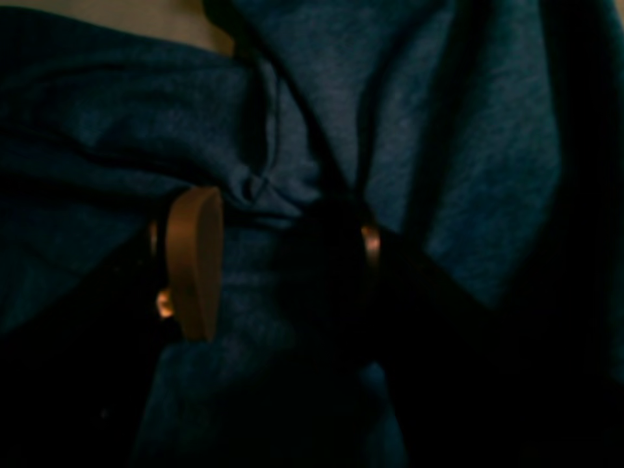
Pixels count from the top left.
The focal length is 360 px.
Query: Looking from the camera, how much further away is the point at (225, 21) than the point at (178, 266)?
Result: Roughly 5.7 centimetres farther from the camera.
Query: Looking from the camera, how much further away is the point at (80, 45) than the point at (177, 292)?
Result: Roughly 5.2 centimetres farther from the camera.
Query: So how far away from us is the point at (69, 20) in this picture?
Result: It's 13.8 centimetres away.
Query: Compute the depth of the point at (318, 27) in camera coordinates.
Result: Maybe 12.9 centimetres.
